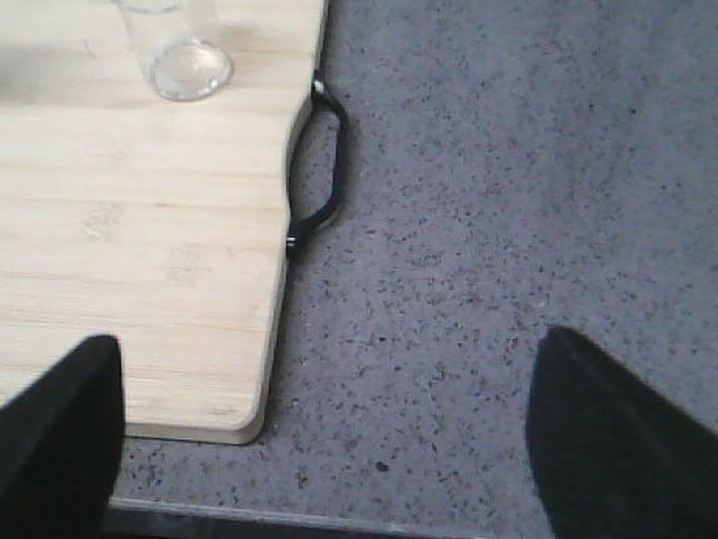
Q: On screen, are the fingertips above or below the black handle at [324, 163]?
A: Below
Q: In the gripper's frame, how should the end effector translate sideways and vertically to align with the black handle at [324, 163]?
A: Left: 0.004 metres, down: 0.057 metres
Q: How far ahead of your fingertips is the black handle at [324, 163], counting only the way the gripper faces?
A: 0.263 metres
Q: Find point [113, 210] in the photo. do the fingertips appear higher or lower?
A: Lower
